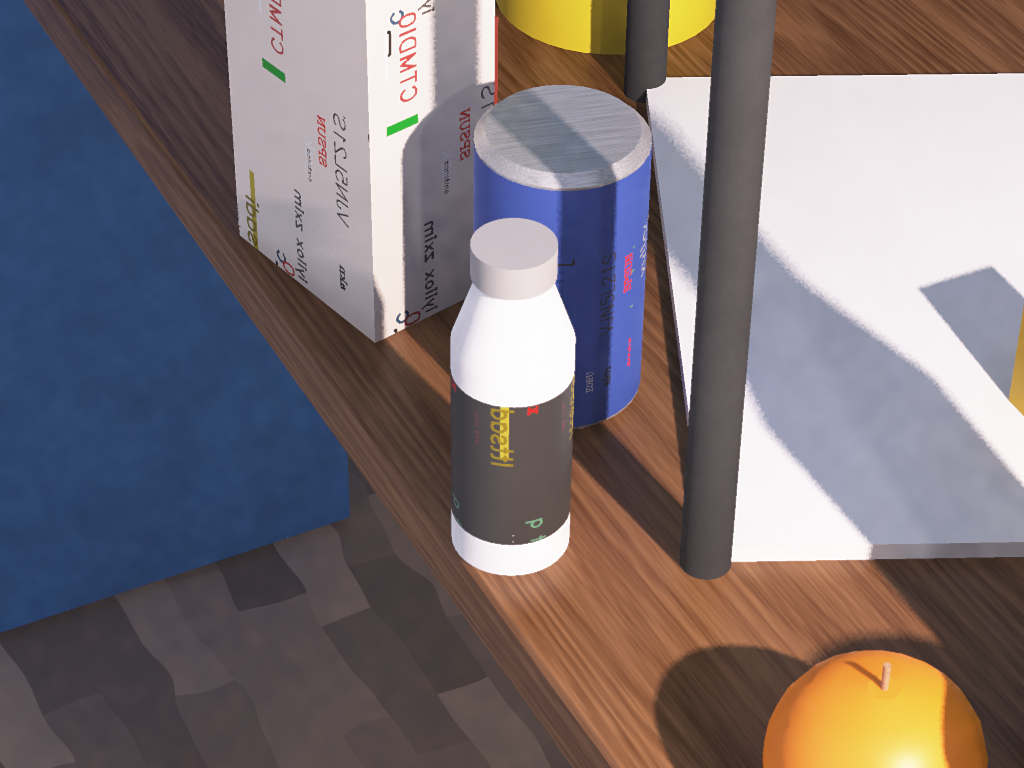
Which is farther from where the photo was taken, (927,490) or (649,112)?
(649,112)

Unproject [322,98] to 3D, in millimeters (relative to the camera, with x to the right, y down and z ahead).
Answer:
(-73, -110, 1076)

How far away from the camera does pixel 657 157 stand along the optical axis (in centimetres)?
121.5

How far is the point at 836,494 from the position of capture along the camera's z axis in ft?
3.427

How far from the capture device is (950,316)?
112.9cm

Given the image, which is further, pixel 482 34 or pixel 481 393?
pixel 482 34

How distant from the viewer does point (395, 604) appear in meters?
2.186

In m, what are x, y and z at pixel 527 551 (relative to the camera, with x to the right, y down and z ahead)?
(0.006, 0.061, 1.013)

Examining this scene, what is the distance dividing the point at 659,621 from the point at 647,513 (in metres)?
0.058

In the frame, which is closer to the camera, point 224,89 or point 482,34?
point 482,34

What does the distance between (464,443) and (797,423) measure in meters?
0.154

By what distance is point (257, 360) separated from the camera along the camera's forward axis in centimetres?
211.3

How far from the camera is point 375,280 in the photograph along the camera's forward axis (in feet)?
3.622

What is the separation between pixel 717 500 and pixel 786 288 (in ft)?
0.569

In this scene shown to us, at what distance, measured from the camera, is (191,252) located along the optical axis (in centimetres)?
202.3

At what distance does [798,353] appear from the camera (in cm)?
111.0

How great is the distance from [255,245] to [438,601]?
1.045m

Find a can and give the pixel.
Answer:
(593,216)
